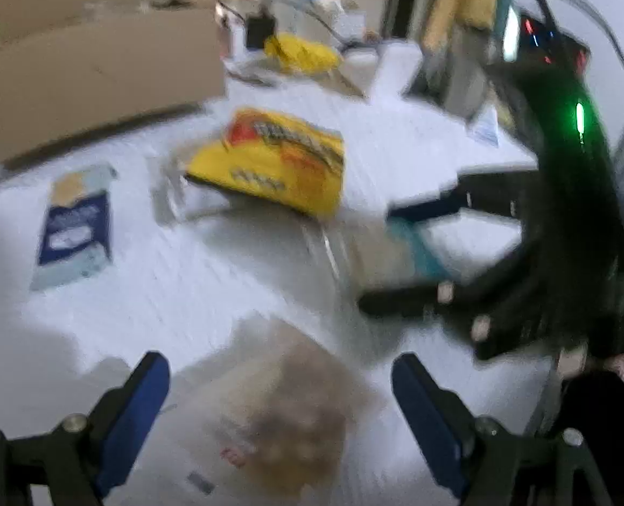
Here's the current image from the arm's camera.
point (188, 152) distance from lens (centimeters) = 24
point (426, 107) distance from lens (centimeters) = 47
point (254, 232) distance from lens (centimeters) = 22
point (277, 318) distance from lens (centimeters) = 18
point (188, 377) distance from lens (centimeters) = 15
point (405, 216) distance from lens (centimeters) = 22
